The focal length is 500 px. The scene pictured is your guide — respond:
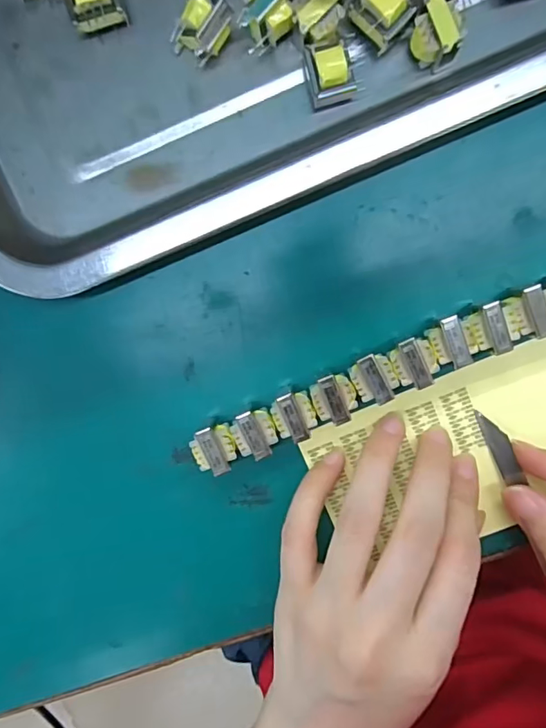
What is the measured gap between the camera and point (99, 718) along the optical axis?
108.0cm

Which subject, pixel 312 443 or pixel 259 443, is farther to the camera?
pixel 312 443

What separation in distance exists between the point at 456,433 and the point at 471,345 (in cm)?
4.4

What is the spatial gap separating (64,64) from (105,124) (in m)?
0.028

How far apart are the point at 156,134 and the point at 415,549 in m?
0.190

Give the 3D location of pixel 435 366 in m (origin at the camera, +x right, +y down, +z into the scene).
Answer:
(0.064, 0.001, 0.194)

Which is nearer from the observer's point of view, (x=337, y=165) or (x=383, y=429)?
(x=337, y=165)

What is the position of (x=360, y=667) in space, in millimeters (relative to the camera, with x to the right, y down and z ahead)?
(32, 109, 177)

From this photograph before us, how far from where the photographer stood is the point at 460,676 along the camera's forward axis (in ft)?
0.884

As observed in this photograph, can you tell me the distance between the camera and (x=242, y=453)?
20.2cm

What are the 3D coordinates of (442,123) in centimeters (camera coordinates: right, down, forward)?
(6.2, -8.7, 18.1)

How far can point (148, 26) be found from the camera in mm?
199

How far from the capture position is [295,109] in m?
0.202

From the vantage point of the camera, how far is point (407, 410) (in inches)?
8.48

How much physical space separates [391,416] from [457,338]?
45 millimetres

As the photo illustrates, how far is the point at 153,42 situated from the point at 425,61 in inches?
4.19

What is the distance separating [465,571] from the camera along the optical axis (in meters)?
0.182

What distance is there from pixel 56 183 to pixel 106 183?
0.020 m

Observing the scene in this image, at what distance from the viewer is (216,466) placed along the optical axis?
201mm

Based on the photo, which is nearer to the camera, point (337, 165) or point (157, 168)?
point (337, 165)

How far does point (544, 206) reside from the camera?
0.201 meters
